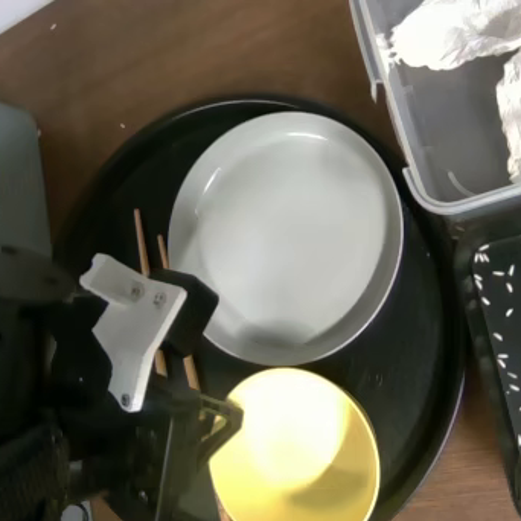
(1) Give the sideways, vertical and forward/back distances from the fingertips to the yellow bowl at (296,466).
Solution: 3 mm right, 214 mm down and 204 mm forward
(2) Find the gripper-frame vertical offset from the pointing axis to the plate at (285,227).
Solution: 57 mm down
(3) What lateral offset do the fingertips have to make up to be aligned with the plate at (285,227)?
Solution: 6 mm left
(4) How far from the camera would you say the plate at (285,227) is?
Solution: 386 mm
